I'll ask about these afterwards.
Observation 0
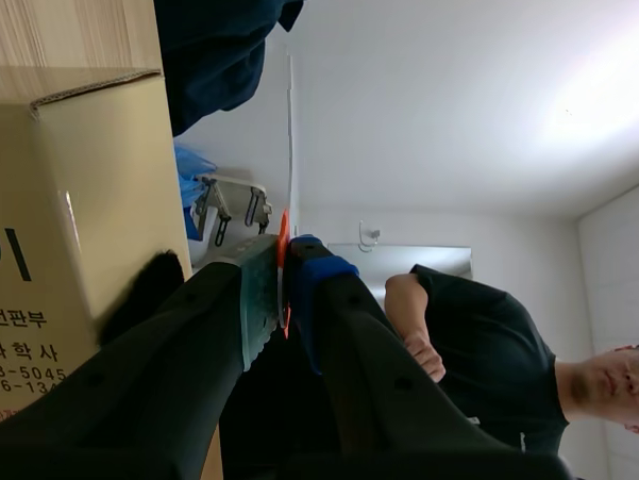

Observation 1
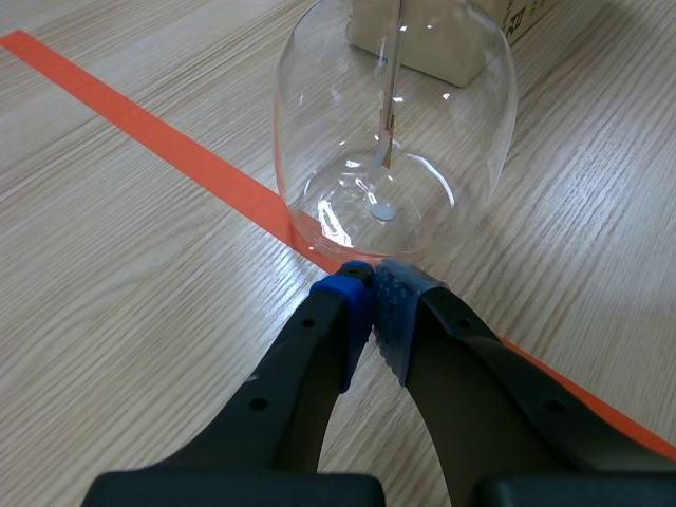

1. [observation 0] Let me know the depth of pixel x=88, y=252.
I'd estimate 0.15 m.
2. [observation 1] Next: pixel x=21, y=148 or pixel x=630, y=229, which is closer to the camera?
Pixel x=630, y=229 sits closer.
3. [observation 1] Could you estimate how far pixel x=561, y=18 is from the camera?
The camera is 0.29 m from pixel x=561, y=18.
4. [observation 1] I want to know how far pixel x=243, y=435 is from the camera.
It's 0.06 m away.
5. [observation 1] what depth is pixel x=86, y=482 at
The camera is 0.14 m from pixel x=86, y=482.
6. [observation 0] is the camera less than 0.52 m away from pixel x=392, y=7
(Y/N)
N
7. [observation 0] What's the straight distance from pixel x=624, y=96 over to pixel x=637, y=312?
approx 1.07 m
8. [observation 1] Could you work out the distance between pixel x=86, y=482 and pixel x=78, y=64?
The distance is about 0.26 m.
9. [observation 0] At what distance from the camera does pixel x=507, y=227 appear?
2.35 m.
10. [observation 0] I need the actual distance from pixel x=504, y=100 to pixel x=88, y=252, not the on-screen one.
Around 1.52 m, point to point.
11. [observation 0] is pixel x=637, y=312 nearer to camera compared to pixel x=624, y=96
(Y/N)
N
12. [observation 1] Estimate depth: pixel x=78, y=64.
It's about 0.27 m away.
